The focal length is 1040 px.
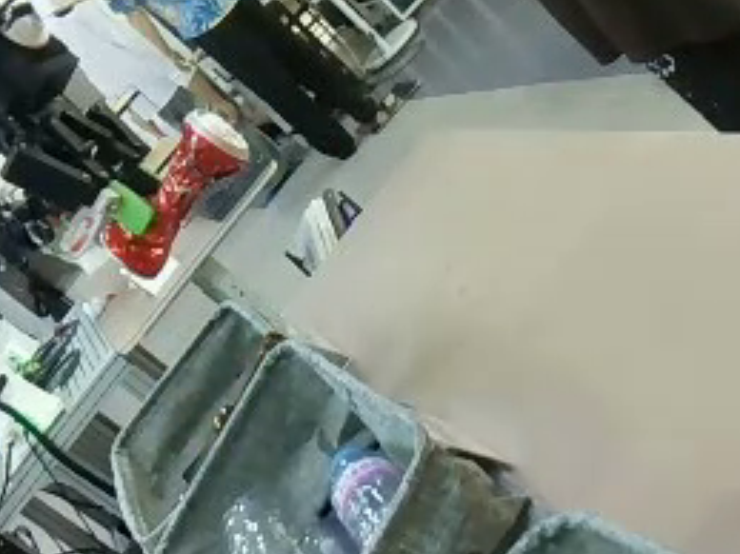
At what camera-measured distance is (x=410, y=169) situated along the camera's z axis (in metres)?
1.217

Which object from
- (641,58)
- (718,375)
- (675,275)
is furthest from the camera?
(641,58)

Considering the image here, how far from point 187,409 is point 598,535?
0.747 metres

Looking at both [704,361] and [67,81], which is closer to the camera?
[704,361]

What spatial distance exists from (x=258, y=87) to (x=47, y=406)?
2.456 metres

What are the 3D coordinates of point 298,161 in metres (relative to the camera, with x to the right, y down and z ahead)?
(-0.337, -0.548, 4.859)

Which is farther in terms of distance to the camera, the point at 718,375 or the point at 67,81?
the point at 67,81

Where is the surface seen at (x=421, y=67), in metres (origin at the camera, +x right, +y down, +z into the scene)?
(0.244, -1.003, 4.863)

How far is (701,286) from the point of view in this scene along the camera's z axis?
0.641 meters

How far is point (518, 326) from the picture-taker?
788 mm

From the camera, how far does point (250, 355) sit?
1.140 m

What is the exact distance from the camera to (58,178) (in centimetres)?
68.5

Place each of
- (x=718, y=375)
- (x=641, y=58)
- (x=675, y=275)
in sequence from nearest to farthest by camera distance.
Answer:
(x=718, y=375), (x=675, y=275), (x=641, y=58)

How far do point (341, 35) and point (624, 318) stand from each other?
15.121 ft

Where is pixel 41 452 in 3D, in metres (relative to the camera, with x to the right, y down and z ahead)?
(-0.774, 0.409, 2.325)

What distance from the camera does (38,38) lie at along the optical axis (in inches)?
26.72

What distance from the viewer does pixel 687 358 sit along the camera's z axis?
60.9 cm

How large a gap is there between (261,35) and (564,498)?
4083mm

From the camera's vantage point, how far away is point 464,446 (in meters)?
0.712

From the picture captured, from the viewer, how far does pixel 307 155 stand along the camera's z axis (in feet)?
15.881

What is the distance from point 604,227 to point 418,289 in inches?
9.44

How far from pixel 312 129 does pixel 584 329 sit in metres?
4.030
